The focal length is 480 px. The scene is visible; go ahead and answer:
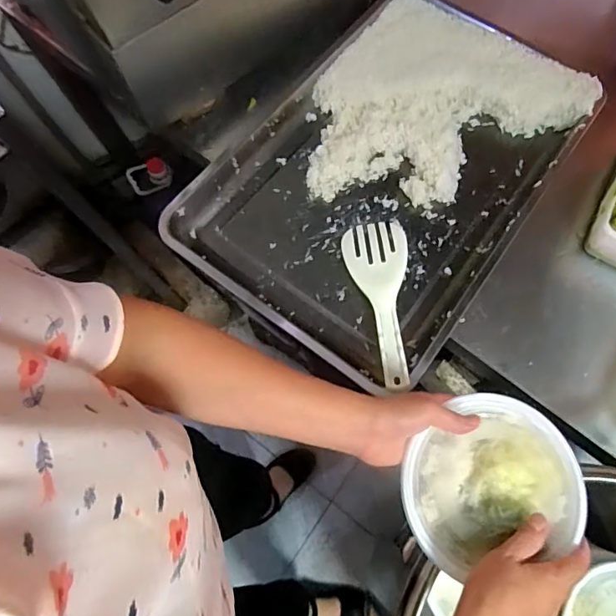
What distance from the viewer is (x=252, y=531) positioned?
1.30 metres

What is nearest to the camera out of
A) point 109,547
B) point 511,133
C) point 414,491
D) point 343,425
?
point 109,547

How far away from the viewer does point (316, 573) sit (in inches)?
49.41

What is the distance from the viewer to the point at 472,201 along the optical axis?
674mm

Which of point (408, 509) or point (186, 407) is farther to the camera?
point (408, 509)

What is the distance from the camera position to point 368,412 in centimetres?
43.7

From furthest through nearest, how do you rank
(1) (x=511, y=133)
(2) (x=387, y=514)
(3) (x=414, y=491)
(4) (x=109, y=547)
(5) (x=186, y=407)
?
(2) (x=387, y=514) > (1) (x=511, y=133) > (3) (x=414, y=491) > (5) (x=186, y=407) > (4) (x=109, y=547)

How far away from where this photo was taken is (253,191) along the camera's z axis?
27.40 inches

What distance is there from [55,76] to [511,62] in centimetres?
98.9

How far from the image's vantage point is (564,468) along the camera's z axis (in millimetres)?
452

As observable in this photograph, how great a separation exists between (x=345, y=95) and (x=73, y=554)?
2.189 feet

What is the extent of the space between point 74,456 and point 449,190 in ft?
1.91

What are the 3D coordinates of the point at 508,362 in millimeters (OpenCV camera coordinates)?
(259, 69, 603)

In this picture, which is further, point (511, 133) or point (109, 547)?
point (511, 133)

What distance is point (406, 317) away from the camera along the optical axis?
0.61 meters

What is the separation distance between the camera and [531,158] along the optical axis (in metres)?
0.69

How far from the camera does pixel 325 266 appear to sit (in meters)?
0.65

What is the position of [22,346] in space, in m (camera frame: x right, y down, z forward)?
(-0.128, 0.016, 0.234)

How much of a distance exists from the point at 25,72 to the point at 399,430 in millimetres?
1187

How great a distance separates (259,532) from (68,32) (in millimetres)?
1198

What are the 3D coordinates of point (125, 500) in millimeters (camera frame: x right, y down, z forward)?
(-81, 86, 235)

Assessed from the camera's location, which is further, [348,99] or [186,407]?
[348,99]

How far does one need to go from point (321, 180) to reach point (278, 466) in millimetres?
853
